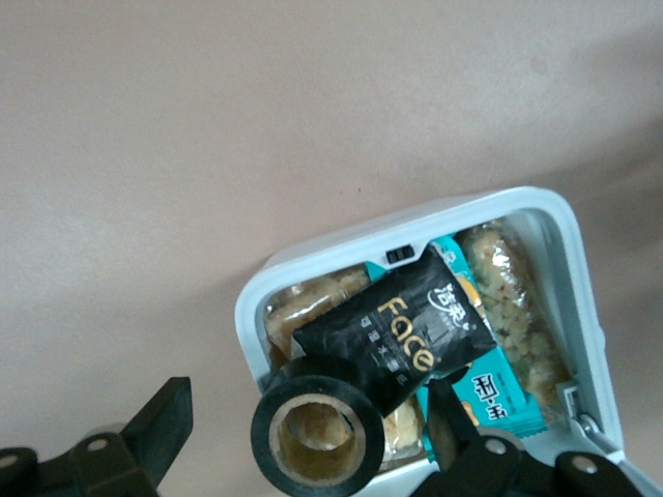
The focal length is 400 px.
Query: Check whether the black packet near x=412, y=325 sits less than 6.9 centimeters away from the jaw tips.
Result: Yes.
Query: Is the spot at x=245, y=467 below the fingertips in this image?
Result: Yes.
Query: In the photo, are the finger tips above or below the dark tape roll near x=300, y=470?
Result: The finger tips appear above the dark tape roll near x=300, y=470 in the photo.
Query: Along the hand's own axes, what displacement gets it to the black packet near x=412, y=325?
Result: The hand-frame displacement from the fingertips to the black packet near x=412, y=325 is 1.7 inches right, 1.2 inches up and 0.4 inches forward.
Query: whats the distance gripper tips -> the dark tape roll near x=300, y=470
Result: Around 1.0 inches to the dark tape roll near x=300, y=470.
